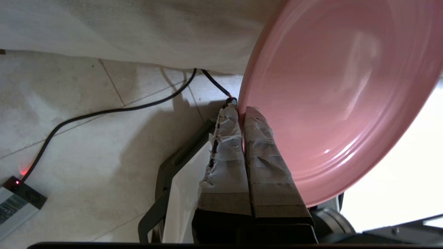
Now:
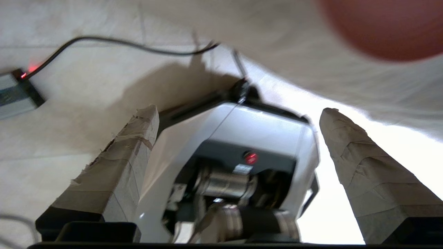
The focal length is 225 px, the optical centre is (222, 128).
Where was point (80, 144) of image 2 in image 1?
[96, 228]
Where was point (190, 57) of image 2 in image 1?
[171, 100]
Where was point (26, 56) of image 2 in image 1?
[14, 163]
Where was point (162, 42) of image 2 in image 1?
[140, 97]
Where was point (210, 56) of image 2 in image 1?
[190, 91]
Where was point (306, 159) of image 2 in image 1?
hidden
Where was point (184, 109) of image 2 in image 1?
[186, 149]
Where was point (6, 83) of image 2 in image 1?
[3, 196]
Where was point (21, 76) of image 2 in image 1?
[16, 183]
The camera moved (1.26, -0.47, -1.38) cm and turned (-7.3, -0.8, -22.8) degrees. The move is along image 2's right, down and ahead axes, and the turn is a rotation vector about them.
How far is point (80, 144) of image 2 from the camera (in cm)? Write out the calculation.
Match in image 1: (96, 228)
Lens distortion: small
Without the rotation = (96, 228) rotated by (7.3, 0.8, 22.8) degrees = (82, 143)
Shift in x = 82 - 80 = 2 px, too small to triangulate
Depth by eye: about 69.8 cm
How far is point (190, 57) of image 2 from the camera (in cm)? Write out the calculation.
Match in image 1: (171, 100)
Lens distortion: small
Without the rotation = (171, 100) rotated by (7.3, 0.8, 22.8) degrees = (194, 53)
Shift in x = 194 - 190 = 4 px, too small to triangulate
Depth by eye: about 63.8 cm
